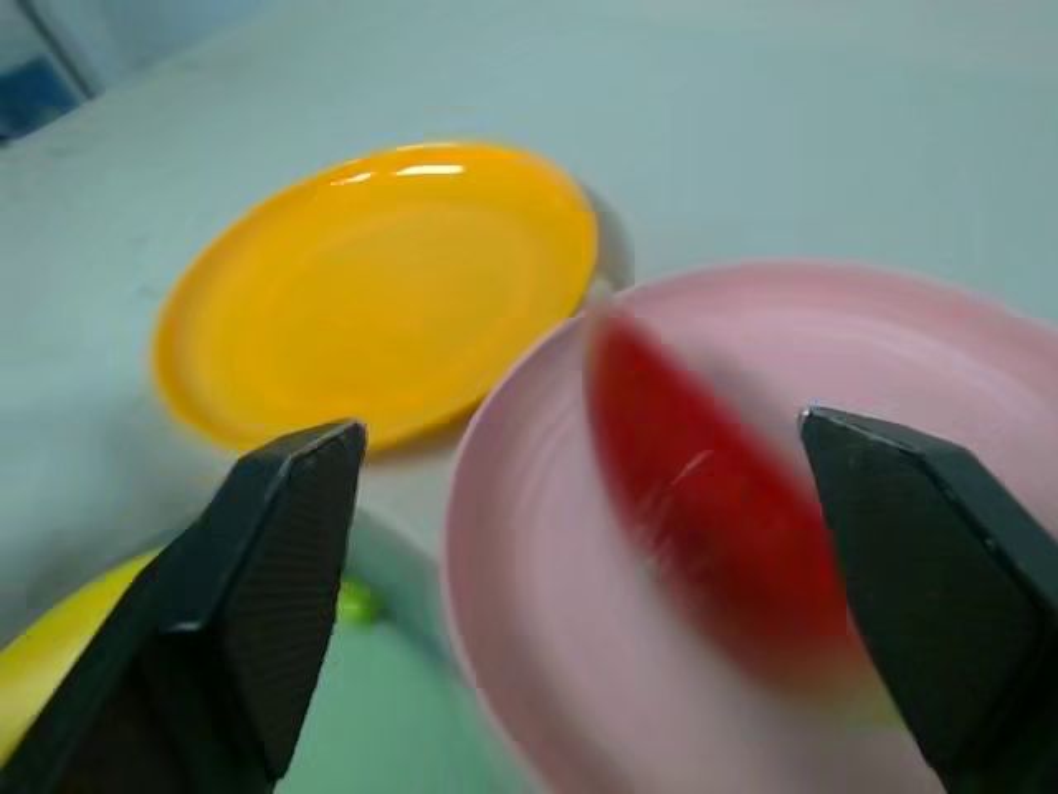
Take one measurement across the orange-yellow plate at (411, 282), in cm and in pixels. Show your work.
True size ≈ 20.1 cm
Opposite edges: (169, 404), (583, 197)
Size in pixels = √((583 − 169)² + (404 − 197)²) = 463 px
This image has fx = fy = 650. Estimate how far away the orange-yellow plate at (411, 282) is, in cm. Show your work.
Depth = focal length × true size / size in pixels = 650 × 20.1 / 463 = 28.2 cm
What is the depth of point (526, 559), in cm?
19.3
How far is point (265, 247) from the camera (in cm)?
35.3
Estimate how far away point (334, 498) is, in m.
0.09
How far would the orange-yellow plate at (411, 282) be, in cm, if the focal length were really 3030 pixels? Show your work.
Depth = focal length × true size / size in pixels = 3030 × 20.1 / 463 = 131.5 cm
